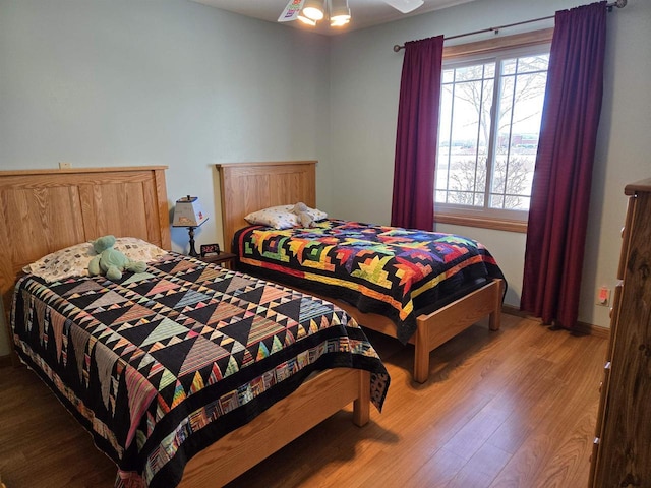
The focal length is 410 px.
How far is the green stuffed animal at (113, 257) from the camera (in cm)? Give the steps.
Endpoints: (88, 266), (146, 265)
Real span ≈ 35.4 cm
Span in pixels = sqrt((146 - 88)^2 + (266 - 265)^2) = 58 px
Depth = focal length * real span / span in pixels = 410 * 35.4 / 58 = 250.2 cm
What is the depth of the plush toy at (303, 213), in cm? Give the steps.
Endpoints: (296, 203), (310, 227)
Real span ≈ 25.6 cm
Span in pixels = sqrt((310 - 296)^2 + (227 - 203)^2) = 28 px
Depth = focal length * real span / span in pixels = 410 * 25.6 / 28 = 374.9 cm
